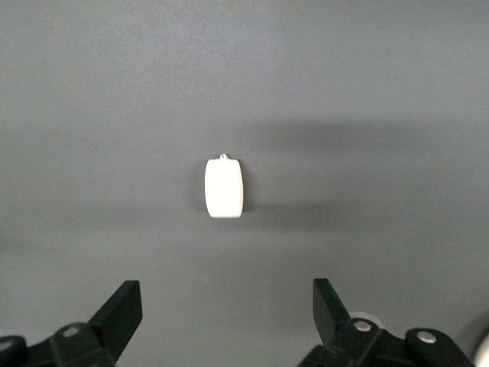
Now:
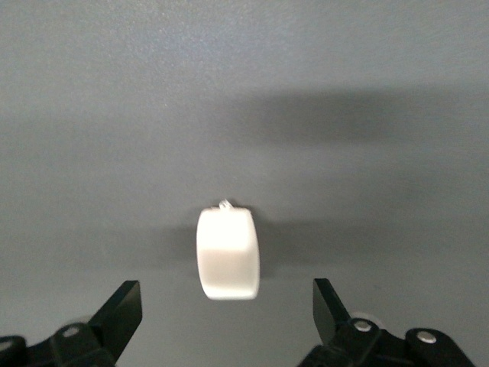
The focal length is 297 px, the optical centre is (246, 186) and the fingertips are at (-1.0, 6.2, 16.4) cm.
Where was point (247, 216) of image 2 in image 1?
[237, 164]
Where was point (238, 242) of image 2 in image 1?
[231, 179]
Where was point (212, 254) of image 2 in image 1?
[214, 185]
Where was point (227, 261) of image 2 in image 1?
[224, 191]
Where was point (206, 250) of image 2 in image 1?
[210, 183]
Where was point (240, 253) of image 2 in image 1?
[232, 186]
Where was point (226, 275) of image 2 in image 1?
[223, 201]
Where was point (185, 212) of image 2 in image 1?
[193, 163]
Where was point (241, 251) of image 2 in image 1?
[233, 185]
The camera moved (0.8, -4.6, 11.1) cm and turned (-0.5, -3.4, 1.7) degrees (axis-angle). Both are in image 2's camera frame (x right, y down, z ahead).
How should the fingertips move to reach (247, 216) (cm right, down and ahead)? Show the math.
Same point in image 1: (237, 164)
Lens distortion: small
Without the rotation = (237, 164) rotated by (0.5, 3.4, -1.7) degrees = (254, 161)
Parallax in y = 161 - 216 = -55 px
Pixels from centre = 161 - 186 = -25 px
Depth = (focal length · move down - pixels from centre · move ahead) / parallax = (297 · (-4.6) - (-25) · 11.1) / (-55) = (-1366.2 - (-277.5)) / (-55) = -1088.7 / (-55) = 19.8 cm
Right of the camera = (x - centre x) · depth / focal length = (247 - 246) · 19.8 / 297 = 0.1 cm
Down from the camera = (y - centre y) · depth / focal length = (216 - 186) · 19.8 / 297 = 2.0 cm
Offset = (right, down, depth) - fingertips = (0.1, 2.0, 19.8) - (-1.0, 6.2, 16.4) = (1.1, -4.2, 3.4) cm
Would closing now pinch that exact spot? no
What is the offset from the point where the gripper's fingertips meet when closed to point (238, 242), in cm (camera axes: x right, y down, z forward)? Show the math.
Same point in image 1: (231, 179)
Lens distortion: small
Without the rotation = (231, 179) rotated by (0.5, 3.4, -1.7) degrees = (248, 177)
Parallax in y = 177 - 242 = -65 px
Pixels from centre = 177 - 186 = -9 px
Depth = (focal length · move down - pixels from centre · move ahead) / parallax = (297 · (-4.6) - (-9) · 11.1) / (-65) = (-1366.2 - (-99.9)) / (-65) = -1266.3 / (-65) = 19.5 cm
Right of the camera = (x - centre x) · depth / focal length = (238 - 246) · 19.5 / 297 = -0.5 cm
Down from the camera = (y - centre y) · depth / focal length = (242 - 186) · 19.5 / 297 = 3.7 cm
Offset = (right, down, depth) - fingertips = (-0.5, 3.7, 19.5) - (-1.0, 6.2, 16.4) = (0.5, -2.5, 3.1) cm
Would closing now pinch that exact spot? no
